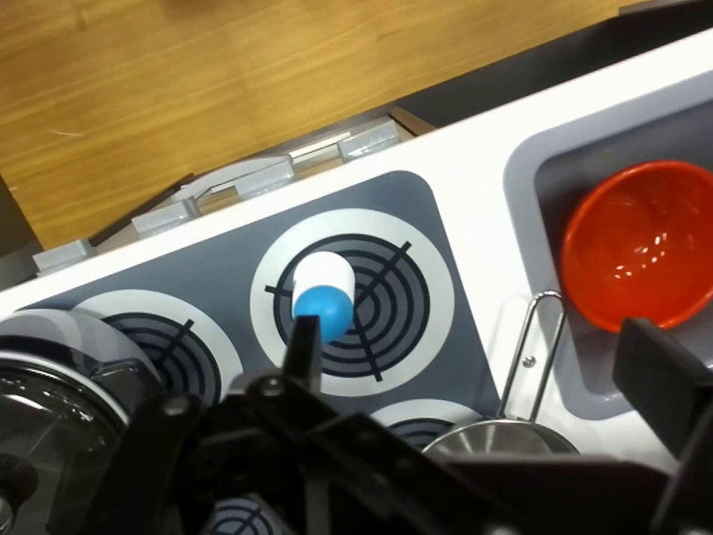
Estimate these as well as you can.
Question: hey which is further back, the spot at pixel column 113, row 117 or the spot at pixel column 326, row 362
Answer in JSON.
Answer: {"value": "spot at pixel column 113, row 117"}

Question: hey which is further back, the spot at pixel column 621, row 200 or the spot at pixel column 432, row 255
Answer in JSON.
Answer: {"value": "spot at pixel column 621, row 200"}

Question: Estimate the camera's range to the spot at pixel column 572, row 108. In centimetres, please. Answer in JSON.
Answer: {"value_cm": 28.1}

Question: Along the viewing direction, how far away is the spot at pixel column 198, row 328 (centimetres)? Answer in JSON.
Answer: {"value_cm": 32.0}

